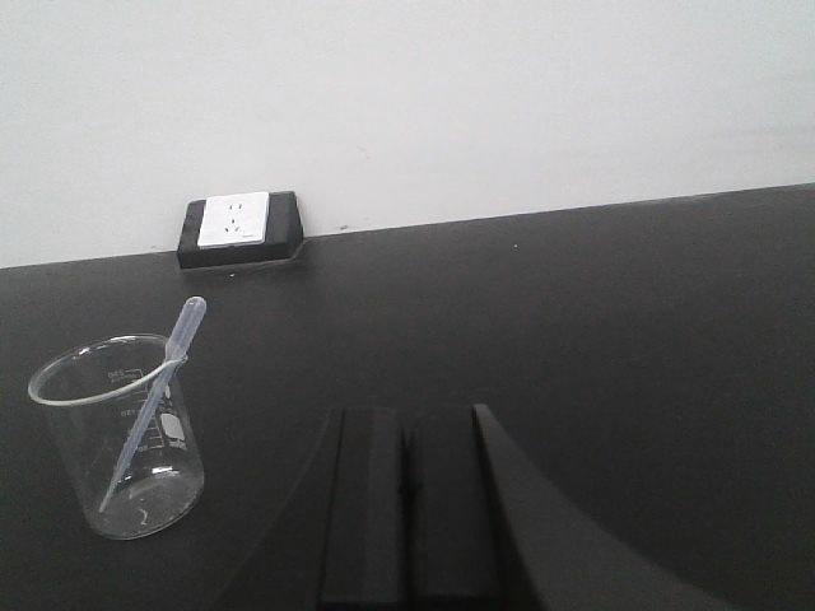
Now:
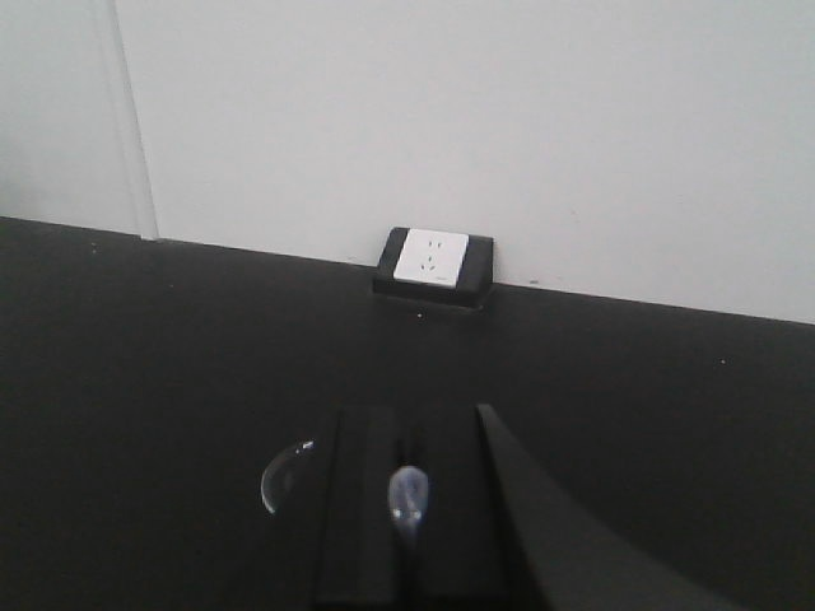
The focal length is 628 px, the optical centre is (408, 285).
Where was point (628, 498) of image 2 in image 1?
[444, 354]
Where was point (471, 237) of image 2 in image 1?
[271, 194]
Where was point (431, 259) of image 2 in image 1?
[234, 220]
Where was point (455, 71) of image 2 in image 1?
[213, 28]
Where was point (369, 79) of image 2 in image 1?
[126, 50]
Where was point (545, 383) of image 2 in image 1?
[361, 295]
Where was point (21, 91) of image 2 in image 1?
out of view
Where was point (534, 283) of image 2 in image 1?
[344, 228]
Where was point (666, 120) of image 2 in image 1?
[420, 43]
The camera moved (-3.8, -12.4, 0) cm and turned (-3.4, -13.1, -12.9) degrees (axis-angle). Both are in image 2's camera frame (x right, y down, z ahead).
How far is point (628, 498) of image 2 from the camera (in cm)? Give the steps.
In image 1: (444, 354)
Lens distortion: small
Corrected for the turn = (444, 354) rotated by (3.4, 13.1, 12.9) degrees = (578, 342)
Parallax in y = 342 − 498 = -156 px
Pixels from centre = 342 − 285 = 57 px
Depth = (focal length × move down − pixels from centre × move ahead) ÷ parallax = (628 × (-12.4) − 57 × 0) ÷ (-156) = (-7787.2 − 0) ÷ (-156) = -7787.2 ÷ (-156) = 49.9 cm
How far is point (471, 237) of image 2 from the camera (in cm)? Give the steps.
In image 1: (271, 194)
Lens distortion: small
Corrected for the turn = (271, 194) rotated by (3.4, 13.1, 12.9) degrees = (442, 146)
Parallax in y = 146 − 237 = -91 px
Pixels from centre = 146 − 285 = -139 px
Depth = (focal length × move down − pixels from centre × move ahead) ÷ parallax = (628 × (-12.4) − (-139) × 0) ÷ (-91) = (-7787.2 − 0) ÷ (-91) = -7787.2 ÷ (-91) = 85.6 cm
